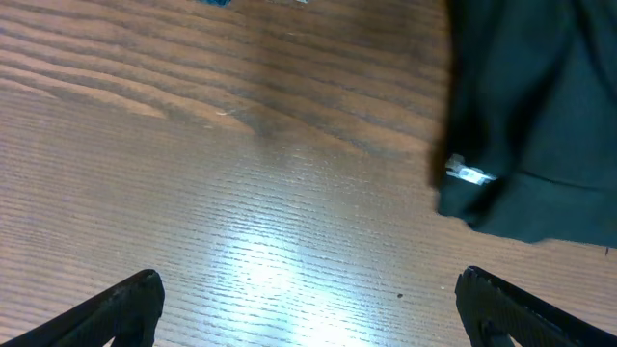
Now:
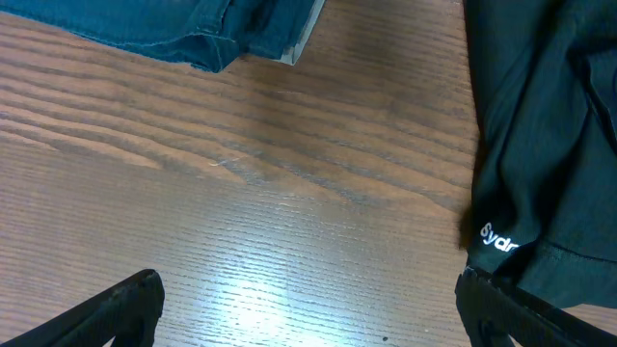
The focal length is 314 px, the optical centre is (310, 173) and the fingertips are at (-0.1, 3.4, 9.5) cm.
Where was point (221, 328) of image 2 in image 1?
[232, 282]
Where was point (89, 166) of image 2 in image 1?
[91, 115]
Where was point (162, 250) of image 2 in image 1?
[170, 203]
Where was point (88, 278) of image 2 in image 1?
[97, 231]
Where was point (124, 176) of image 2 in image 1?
[129, 126]
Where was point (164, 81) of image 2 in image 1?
[166, 22]
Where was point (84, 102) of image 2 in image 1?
[81, 46]
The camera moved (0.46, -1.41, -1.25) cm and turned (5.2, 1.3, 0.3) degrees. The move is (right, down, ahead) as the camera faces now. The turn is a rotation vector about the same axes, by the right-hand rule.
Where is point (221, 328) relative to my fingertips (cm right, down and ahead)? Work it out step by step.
Same point in image 1: (232, 282)
Lens distortion: small
Corrected for the turn = (232, 282) rotated by (-5.2, -1.3, -0.3) degrees = (222, 316)
Parallax in y = 316 - 328 = -12 px
Pixels from centre = 316 - 173 = 143 px
Depth = (focal length × move down - pixels from centre × move ahead) / parallax = (314 × (-1.41) - 143 × (-1.25)) / (-12) = (-442.74 - (-178.75)) / (-12) = -263.99 / (-12) = 22.0 cm
Right of the camera = (x - centre x) × depth / focal length = (221 - 310) × 22.0 / 314 = -6.2 cm
Down from the camera = (y - centre y) × depth / focal length = (328 - 173) × 22.0 / 314 = 10.9 cm
From the fingertips = (right, down, depth) - fingertips = (-6.2, 10.9, 22.0) - (-0.1, 3.4, 9.5) = (-6.1, 7.5, 12.5) cm
Would closing now pinch that exact spot? no
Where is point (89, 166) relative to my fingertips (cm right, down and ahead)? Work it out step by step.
Same point in image 1: (91, 115)
Lens distortion: small
Corrected for the turn = (91, 115) rotated by (-5.2, -1.3, -0.3) degrees = (83, 145)
Parallax in y = 145 - 166 = -21 px
Pixels from centre = 145 - 173 = -28 px
Depth = (focal length × move down - pixels from centre × move ahead) / parallax = (314 × (-1.41) - (-28) × (-1.25)) / (-21) = (-442.74 - 35) / (-21) = -477.74 / (-21) = 22.7 cm
Right of the camera ≈ -16.2 cm
Down from the camera ≈ -0.6 cm
From the fingertips = (right, down, depth) - fingertips = (-16.2, -0.6, 22.7) - (-0.1, 3.4, 9.5) = (-16.1, -4.0, 13.2) cm
Would closing now pinch that exact spot? no
